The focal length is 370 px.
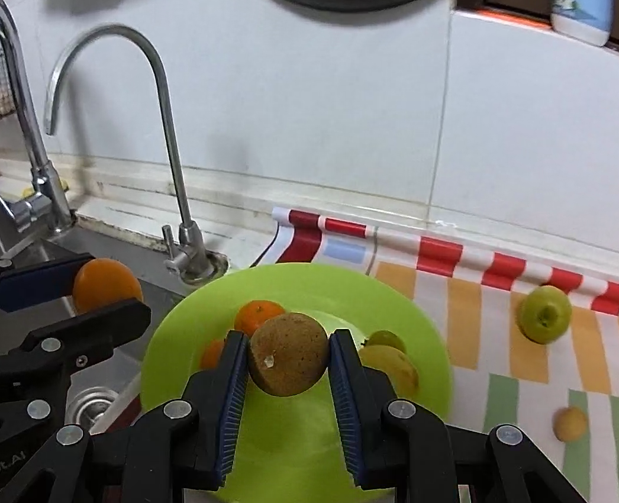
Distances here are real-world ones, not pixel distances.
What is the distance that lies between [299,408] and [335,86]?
0.269 meters

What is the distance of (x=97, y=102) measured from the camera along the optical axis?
0.418 metres

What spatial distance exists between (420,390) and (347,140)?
23.0 cm

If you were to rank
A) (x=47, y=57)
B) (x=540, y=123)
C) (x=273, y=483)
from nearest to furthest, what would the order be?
(x=273, y=483)
(x=540, y=123)
(x=47, y=57)

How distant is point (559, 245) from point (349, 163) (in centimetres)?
23.1

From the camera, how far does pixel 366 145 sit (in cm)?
33.1

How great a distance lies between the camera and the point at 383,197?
355mm

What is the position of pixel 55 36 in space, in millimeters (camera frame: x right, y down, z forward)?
(-373, -320, 372)

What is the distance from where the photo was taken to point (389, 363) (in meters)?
0.206

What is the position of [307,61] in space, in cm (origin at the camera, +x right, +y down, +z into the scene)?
(0.0, -17.3, 30.1)

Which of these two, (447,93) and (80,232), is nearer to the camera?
(447,93)

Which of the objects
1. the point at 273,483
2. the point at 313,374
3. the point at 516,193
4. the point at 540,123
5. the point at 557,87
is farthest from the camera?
the point at 516,193

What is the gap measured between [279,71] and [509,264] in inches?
11.17

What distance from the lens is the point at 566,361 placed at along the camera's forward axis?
0.252 m

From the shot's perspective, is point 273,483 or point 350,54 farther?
point 350,54

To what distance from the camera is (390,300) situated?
0.298 meters

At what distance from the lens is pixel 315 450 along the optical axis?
0.203 metres

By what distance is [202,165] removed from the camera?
0.416 meters

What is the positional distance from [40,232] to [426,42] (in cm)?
56.6

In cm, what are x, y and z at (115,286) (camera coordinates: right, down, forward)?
(-8.1, 1.5, 13.8)

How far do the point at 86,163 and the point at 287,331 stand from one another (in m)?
0.543

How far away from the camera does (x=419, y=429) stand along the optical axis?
0.071m
